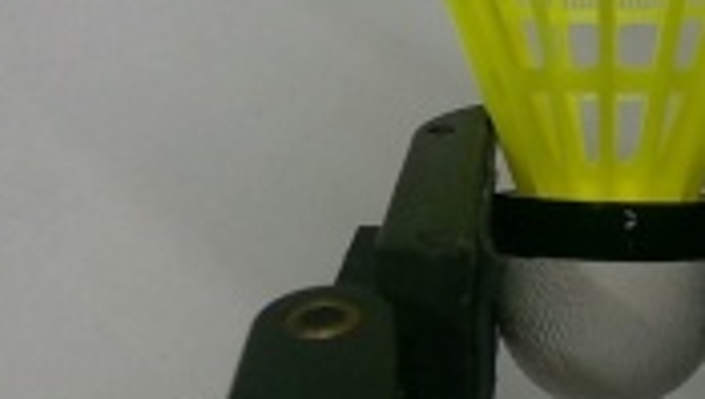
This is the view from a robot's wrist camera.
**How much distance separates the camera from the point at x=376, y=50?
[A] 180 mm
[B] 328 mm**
[A]

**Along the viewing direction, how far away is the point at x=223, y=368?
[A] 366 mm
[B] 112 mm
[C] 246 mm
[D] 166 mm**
[D]

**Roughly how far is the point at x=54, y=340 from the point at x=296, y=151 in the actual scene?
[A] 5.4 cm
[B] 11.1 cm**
[A]

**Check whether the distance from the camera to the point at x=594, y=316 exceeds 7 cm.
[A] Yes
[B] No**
[A]

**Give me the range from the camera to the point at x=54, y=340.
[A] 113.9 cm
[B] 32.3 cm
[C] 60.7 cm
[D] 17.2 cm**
[D]

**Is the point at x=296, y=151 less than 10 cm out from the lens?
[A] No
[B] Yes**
[A]

